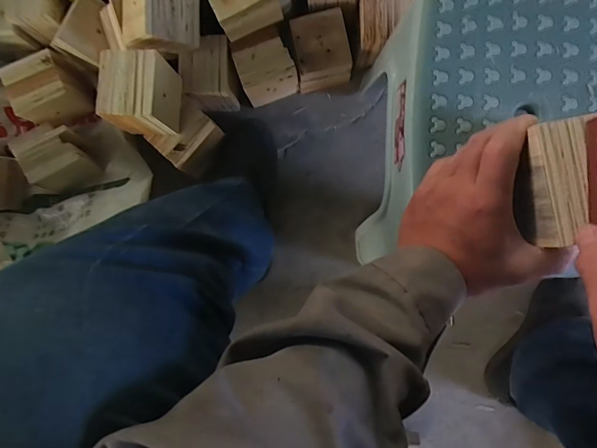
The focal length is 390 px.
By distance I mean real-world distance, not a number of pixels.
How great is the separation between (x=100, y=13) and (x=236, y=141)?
11.97 inches

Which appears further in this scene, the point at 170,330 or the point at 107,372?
the point at 170,330

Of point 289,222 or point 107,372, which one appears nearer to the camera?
point 107,372

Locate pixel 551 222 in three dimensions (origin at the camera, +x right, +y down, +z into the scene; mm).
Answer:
(188, -1, 290)

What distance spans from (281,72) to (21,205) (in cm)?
61.1

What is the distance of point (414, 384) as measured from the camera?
0.268 metres

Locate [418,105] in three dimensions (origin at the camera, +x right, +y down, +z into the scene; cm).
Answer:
(11.9, -11.8, 38.9)

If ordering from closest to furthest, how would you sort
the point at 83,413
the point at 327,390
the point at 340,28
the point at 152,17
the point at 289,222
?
the point at 83,413 < the point at 327,390 < the point at 152,17 < the point at 340,28 < the point at 289,222

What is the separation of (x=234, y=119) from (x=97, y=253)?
48.3 cm

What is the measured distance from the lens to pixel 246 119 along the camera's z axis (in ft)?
2.306

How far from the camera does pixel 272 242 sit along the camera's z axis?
571 mm

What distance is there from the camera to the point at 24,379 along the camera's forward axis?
18.4cm

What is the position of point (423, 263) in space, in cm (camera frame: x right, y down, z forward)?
(10.3, 3.2, 32.1)

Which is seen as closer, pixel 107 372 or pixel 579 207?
pixel 107 372

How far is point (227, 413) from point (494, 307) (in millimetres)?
604

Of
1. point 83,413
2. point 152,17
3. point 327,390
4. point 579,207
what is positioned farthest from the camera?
point 152,17

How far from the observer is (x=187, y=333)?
0.866 ft

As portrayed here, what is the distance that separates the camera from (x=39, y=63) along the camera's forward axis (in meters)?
0.682

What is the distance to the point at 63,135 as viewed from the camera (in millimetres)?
682

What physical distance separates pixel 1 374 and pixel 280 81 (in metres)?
0.563

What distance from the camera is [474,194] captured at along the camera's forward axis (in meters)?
0.307

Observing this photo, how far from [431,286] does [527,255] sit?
0.267ft

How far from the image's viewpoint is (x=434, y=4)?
0.388 m
